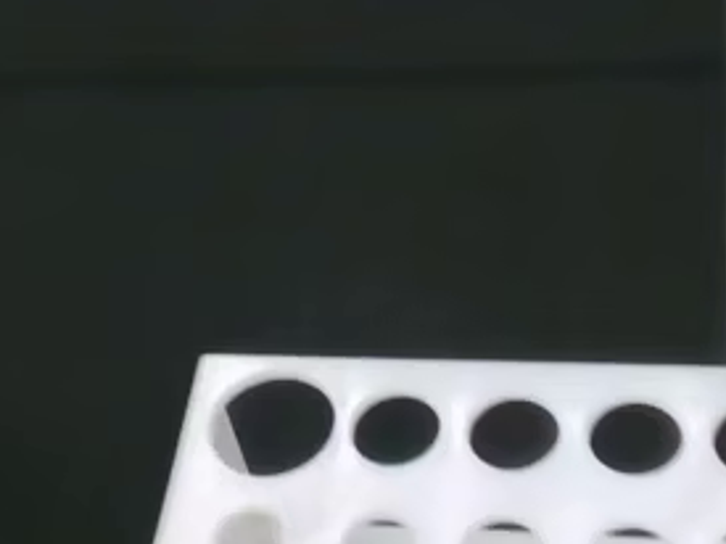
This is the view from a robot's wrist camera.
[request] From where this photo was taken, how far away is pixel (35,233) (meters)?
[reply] It's about 0.574 meters away.
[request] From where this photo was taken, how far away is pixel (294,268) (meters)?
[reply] It's about 0.545 meters away.
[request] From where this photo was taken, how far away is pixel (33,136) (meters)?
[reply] It's about 0.607 meters away.
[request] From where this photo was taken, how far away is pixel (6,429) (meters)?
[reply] It's about 0.518 meters away.
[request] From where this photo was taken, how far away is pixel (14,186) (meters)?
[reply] It's about 0.591 meters away.
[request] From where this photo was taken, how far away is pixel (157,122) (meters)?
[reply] It's about 0.603 meters away.
